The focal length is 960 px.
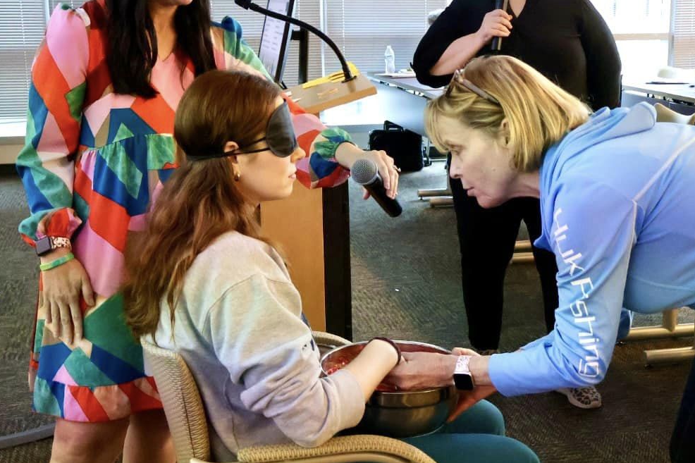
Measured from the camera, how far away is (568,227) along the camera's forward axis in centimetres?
131

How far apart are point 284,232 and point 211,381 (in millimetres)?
1458

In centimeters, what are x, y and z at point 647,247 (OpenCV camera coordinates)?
(43, 2, 136)

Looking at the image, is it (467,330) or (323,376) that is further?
(467,330)

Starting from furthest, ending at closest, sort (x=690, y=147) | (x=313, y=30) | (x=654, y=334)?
(x=654, y=334), (x=313, y=30), (x=690, y=147)

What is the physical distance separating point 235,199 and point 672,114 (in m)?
2.78

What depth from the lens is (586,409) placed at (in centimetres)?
288

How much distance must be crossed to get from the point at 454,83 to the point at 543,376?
458mm

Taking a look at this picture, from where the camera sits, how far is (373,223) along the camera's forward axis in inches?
219

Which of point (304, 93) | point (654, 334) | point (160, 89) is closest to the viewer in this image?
point (160, 89)

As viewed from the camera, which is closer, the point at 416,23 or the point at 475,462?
the point at 475,462

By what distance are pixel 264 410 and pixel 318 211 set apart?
154cm

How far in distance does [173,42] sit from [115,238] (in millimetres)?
364

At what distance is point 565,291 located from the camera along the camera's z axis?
4.47 ft

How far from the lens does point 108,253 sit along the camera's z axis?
63.6 inches

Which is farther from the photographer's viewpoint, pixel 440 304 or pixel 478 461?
pixel 440 304

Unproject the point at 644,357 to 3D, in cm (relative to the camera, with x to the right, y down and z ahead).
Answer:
(104, 44, 330)

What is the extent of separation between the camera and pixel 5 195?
6.46m

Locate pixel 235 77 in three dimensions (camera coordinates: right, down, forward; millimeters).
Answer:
(-170, -235, 1473)

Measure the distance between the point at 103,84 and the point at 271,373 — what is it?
61 cm

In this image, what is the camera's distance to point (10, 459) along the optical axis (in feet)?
8.84

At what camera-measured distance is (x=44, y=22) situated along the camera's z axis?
7280mm

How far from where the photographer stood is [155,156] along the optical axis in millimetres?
1634
